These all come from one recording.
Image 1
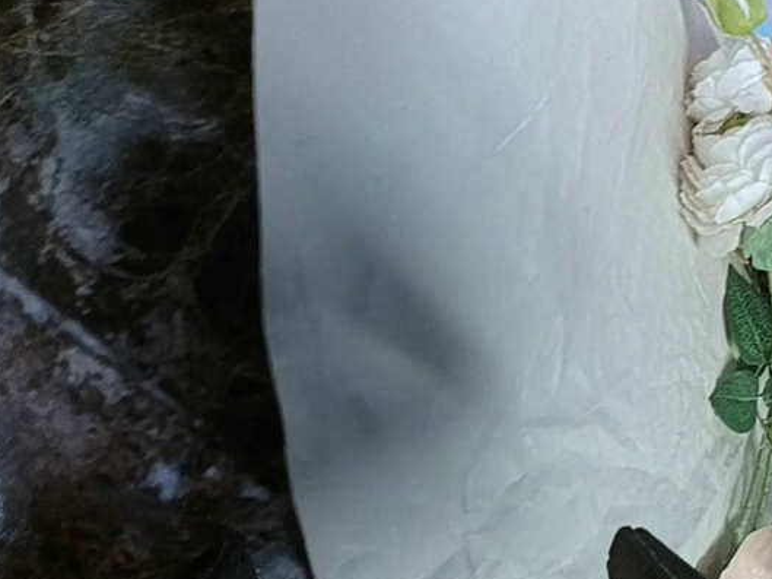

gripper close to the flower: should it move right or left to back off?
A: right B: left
B
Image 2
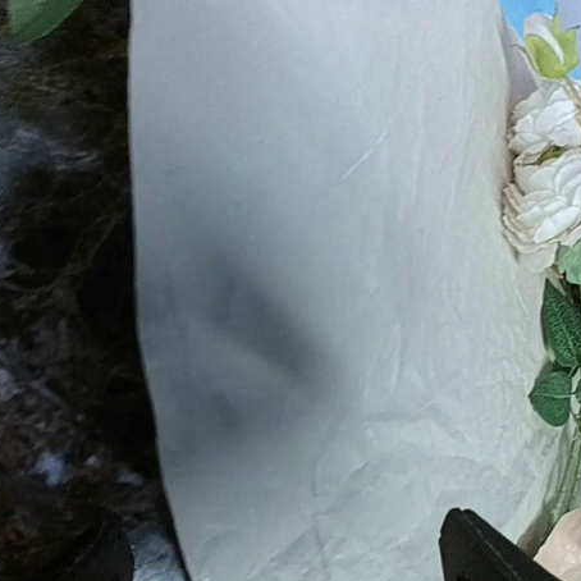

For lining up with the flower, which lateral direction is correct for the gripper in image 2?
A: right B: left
A
